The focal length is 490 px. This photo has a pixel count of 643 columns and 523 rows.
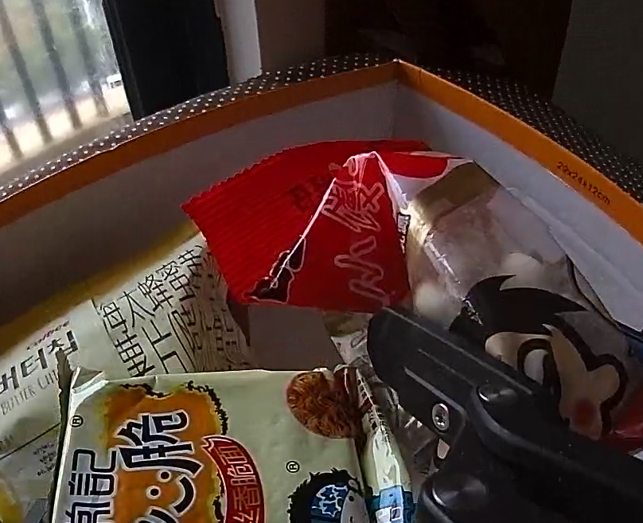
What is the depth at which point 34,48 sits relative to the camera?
0.455 metres

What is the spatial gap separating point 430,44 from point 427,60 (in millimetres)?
22

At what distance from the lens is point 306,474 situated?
0.331 feet

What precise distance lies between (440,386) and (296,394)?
0.124 feet

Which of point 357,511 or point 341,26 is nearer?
point 357,511

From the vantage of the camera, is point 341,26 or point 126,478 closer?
point 126,478

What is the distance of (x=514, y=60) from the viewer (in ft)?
1.749

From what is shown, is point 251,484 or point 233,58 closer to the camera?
point 251,484

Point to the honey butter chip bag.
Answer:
[7, 412]

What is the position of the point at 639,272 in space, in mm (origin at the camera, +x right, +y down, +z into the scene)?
(159, -5, 209)

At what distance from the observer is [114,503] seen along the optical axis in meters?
0.085

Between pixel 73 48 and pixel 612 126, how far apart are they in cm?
69.1

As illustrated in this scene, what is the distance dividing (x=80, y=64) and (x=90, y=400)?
21.18 inches

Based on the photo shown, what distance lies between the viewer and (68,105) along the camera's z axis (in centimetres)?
52.5

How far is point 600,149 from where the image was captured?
443mm

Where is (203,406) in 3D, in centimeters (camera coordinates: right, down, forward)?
(-2.7, 3.3, 10.7)

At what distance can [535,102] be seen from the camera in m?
0.503

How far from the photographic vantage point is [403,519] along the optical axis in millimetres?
93
